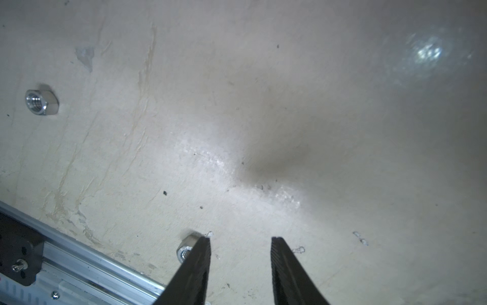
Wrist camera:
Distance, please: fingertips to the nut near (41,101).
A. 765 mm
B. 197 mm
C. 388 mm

B.

